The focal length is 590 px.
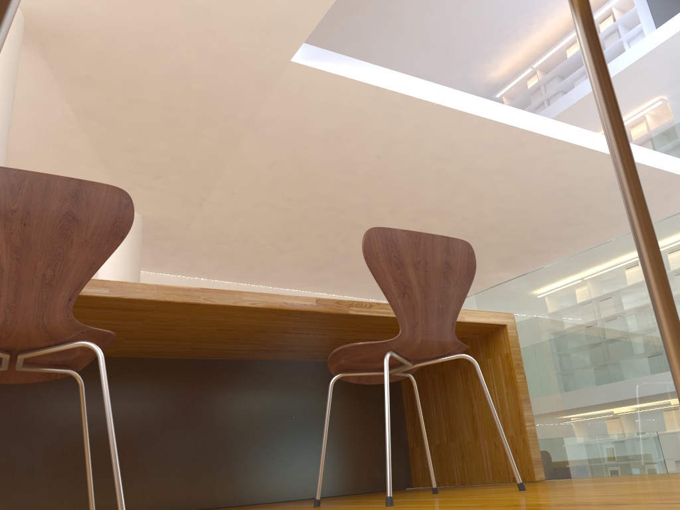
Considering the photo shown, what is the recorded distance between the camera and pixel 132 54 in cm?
434

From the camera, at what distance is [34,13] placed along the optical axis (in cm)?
389

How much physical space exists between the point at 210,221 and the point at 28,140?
2206 mm

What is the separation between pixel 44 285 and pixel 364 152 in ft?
15.9

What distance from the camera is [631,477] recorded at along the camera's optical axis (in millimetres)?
1731

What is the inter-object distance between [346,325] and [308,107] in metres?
3.47

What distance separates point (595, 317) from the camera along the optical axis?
6.77 feet

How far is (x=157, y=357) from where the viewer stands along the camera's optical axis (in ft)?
7.45

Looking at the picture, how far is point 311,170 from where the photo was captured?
6.06 m

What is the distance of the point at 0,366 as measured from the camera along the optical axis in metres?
1.25

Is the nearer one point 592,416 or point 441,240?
point 441,240

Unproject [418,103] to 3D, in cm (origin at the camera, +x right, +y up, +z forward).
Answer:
(68, 131, 511)

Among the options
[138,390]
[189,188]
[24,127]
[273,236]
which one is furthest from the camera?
[273,236]

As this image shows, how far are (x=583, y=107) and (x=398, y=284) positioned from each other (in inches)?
314

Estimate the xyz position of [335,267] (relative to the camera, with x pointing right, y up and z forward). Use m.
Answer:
(-0.07, -0.18, 8.42)

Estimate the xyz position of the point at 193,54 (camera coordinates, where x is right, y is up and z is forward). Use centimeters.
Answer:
(-110, 150, 441)

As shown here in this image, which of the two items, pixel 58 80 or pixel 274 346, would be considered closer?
pixel 274 346

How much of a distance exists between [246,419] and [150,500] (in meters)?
0.46

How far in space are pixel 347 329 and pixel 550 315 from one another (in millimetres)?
776

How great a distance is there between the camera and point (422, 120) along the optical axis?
5335 millimetres

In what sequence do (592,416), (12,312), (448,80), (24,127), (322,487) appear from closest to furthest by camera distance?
(12,312), (592,416), (322,487), (24,127), (448,80)

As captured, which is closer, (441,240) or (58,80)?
(441,240)

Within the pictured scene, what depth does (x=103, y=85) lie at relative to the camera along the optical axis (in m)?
4.60
